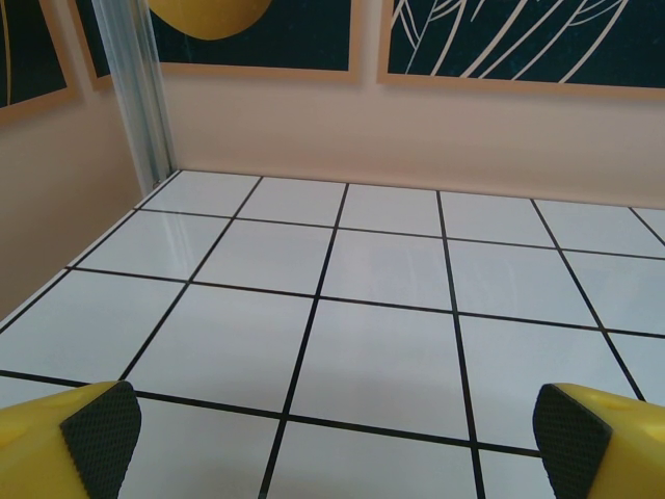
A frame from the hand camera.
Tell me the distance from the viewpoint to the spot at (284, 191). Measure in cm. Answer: Around 44.7 cm
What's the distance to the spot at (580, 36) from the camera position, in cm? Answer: Around 38.7 cm
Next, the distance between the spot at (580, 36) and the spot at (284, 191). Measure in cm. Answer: Around 32.5 cm
